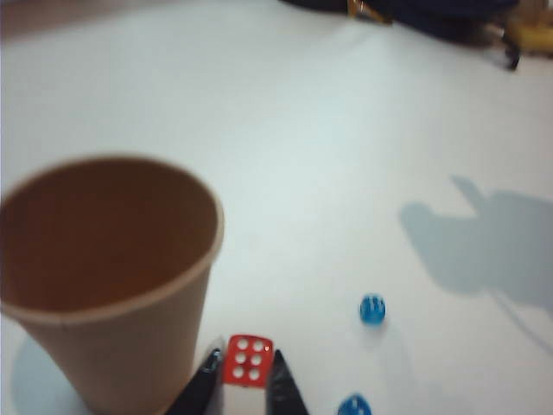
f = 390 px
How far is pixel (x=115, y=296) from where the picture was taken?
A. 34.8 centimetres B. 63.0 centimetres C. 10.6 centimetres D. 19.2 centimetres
D
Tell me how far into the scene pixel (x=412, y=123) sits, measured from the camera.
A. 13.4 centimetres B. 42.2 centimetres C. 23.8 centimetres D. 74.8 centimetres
B
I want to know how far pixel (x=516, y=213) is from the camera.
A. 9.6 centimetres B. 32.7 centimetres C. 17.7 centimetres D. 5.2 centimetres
B
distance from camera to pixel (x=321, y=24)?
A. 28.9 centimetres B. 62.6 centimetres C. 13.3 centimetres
B
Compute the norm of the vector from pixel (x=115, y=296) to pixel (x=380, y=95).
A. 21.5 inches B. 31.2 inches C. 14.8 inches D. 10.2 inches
C
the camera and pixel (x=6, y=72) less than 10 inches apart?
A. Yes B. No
B
